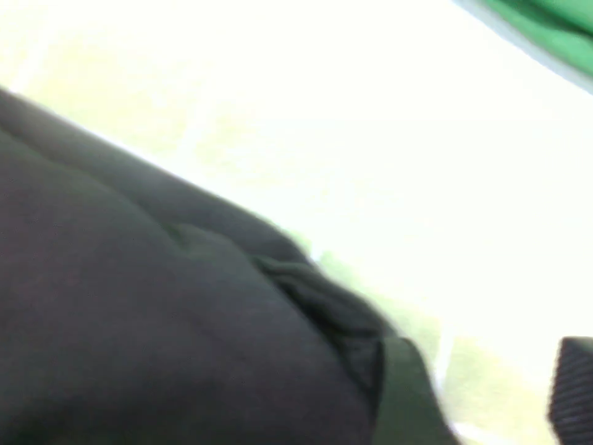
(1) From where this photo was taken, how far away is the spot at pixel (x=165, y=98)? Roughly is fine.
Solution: 16 centimeters
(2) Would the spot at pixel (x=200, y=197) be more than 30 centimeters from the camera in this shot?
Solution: No
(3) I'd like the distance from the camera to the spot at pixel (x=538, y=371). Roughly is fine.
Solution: 17 centimeters
